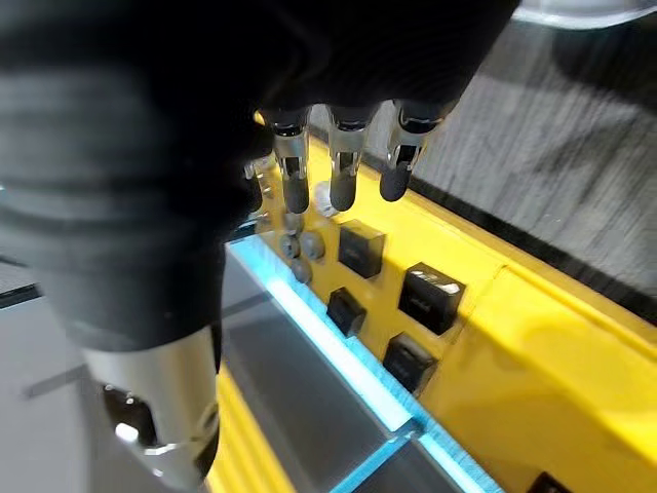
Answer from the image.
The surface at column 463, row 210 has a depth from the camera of 68 centimetres.
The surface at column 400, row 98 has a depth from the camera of 8 centimetres.
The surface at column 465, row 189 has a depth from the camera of 66 centimetres.
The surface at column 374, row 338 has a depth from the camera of 75 centimetres.
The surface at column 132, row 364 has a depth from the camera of 7 centimetres.
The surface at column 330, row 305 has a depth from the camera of 82 centimetres.
